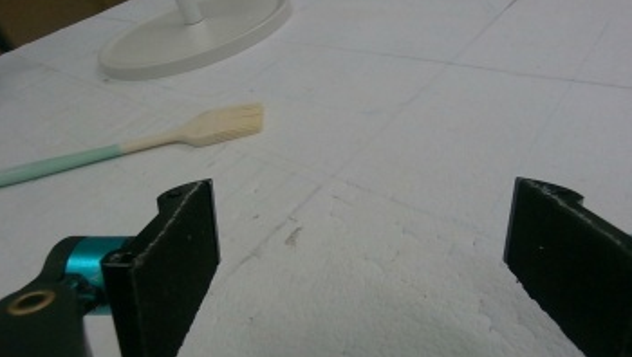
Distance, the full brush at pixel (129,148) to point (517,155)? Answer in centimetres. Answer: 22.9 centimeters
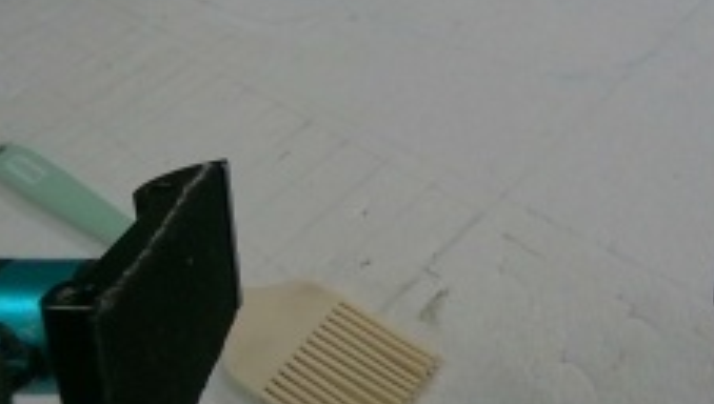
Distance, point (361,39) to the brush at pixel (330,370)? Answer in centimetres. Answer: 15.1 centimeters
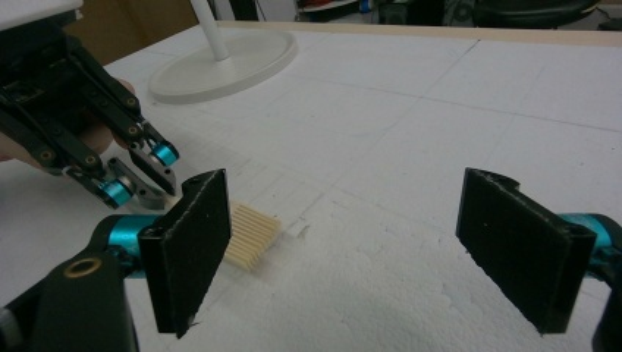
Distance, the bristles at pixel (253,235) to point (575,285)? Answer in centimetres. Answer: 13.7 centimeters
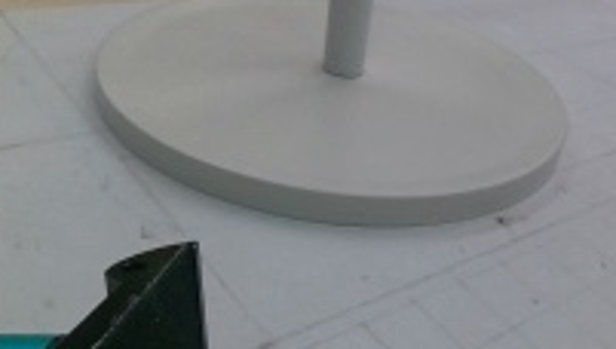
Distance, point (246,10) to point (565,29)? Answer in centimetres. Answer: 23.0 centimeters
